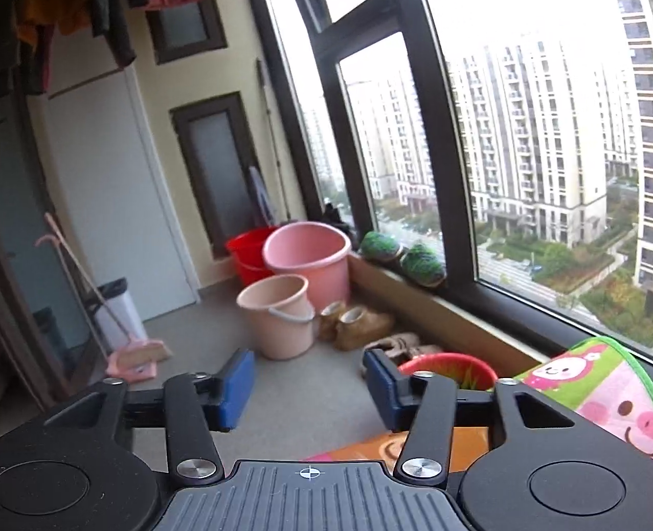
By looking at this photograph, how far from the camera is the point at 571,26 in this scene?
619 millimetres

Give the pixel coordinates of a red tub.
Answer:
(448, 369)

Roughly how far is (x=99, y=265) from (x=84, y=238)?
190mm

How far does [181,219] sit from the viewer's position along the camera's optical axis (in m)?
2.188

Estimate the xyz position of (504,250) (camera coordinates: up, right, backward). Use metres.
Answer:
(0.046, 0.547, -1.090)

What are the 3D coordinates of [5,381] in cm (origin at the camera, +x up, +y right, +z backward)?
(-64.9, -176.5, -149.0)

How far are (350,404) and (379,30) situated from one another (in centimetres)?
124.8

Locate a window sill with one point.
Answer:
(460, 316)

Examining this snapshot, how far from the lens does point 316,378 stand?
1.359 meters

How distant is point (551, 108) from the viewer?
30.80 inches

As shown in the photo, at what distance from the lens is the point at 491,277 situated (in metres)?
1.172

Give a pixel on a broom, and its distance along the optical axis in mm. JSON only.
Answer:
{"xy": [138, 356], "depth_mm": 1639}

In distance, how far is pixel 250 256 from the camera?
2119mm

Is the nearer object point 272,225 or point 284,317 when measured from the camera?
point 284,317

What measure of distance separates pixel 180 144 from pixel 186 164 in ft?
0.425

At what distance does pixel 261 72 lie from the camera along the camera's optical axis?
83.23 inches

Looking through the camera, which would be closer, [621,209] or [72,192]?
[621,209]

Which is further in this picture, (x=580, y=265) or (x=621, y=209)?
(x=580, y=265)

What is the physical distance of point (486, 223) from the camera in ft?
3.664

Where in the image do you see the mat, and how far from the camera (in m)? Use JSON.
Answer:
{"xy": [613, 401], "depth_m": 0.306}

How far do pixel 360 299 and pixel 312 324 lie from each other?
13.52 inches
